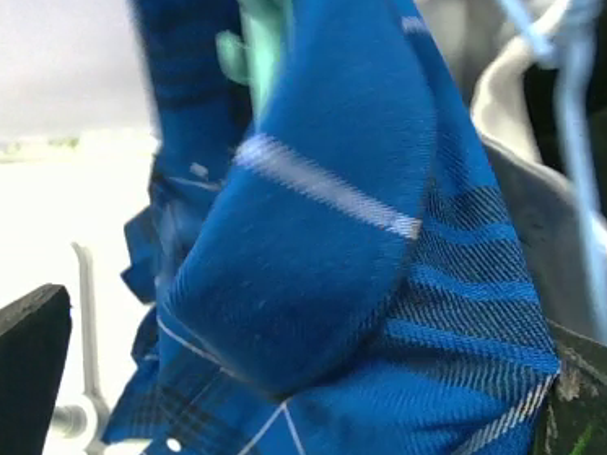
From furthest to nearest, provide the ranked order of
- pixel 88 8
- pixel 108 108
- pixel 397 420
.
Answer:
1. pixel 108 108
2. pixel 88 8
3. pixel 397 420

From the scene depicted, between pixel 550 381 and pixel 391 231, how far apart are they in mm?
33

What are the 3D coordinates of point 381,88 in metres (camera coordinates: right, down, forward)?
(0.012, -0.022, 0.102)

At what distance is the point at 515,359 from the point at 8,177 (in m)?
0.735

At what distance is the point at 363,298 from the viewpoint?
0.099m

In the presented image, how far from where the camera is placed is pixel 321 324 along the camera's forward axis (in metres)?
0.100

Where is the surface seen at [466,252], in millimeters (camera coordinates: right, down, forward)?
(26, 4, 104)

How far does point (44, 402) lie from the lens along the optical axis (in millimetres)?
129

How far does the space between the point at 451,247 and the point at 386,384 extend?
0.079 ft

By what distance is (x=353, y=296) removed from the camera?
10.0 cm

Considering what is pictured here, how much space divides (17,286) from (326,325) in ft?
2.097

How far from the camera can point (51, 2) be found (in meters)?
0.543

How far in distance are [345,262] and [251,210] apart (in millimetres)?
17

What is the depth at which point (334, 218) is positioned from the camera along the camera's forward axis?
0.330 feet

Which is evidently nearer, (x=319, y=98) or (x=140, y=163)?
(x=319, y=98)

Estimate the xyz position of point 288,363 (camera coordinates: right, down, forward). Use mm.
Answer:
(-2, 22, 102)

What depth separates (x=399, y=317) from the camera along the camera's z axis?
0.328 feet

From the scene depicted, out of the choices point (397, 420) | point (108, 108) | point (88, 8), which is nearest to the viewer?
point (397, 420)

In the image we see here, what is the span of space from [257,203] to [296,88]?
0.062 feet

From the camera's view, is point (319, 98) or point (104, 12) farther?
point (104, 12)

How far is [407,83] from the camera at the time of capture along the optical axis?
104 millimetres

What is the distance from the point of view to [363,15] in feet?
0.345

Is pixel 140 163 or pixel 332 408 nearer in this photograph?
pixel 332 408
